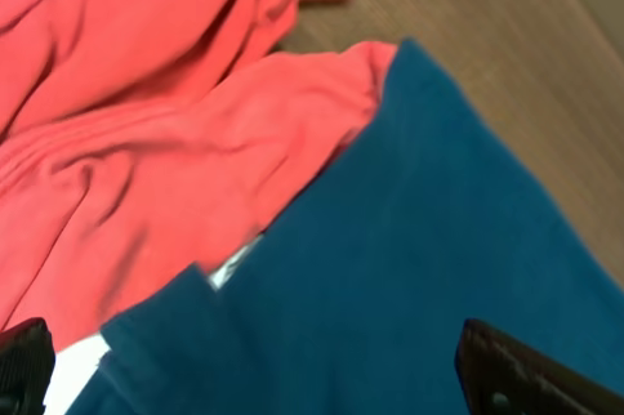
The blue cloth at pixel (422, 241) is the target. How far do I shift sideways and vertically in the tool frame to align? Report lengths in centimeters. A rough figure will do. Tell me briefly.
Move the gripper 9cm to the right and 6cm down.
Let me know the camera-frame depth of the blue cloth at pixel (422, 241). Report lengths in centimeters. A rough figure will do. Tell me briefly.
Looks like 23cm.
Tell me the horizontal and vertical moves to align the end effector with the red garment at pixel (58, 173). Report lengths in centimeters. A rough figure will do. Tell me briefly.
7cm to the left and 1cm up, roughly.
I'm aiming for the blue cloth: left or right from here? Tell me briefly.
Hmm, right.
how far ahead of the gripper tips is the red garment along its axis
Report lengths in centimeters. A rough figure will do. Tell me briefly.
Close to 7cm.
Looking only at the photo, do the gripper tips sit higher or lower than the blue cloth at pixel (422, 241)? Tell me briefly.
The gripper tips are lower in the photo.
